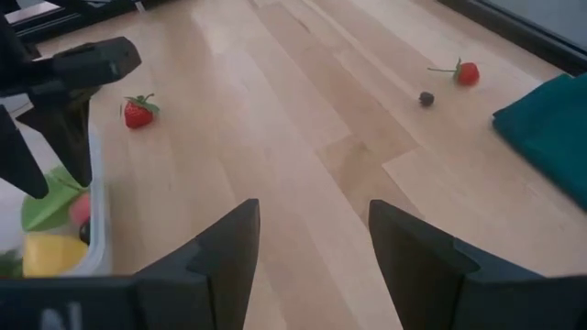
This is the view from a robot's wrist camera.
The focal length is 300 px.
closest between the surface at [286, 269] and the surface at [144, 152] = the surface at [286, 269]
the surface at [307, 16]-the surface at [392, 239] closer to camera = the surface at [392, 239]
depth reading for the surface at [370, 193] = 27.4 centimeters
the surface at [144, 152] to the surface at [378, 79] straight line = 29.4 centimeters
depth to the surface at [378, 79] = 36.3 centimeters
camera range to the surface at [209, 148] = 33.7 centimeters
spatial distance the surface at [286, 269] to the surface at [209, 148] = 16.5 centimeters
